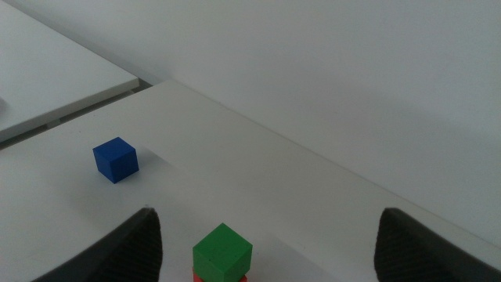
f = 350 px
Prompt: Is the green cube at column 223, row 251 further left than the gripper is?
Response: yes

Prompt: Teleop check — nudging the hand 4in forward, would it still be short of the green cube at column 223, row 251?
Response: yes

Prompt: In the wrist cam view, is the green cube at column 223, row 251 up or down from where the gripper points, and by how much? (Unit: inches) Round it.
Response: down: 7

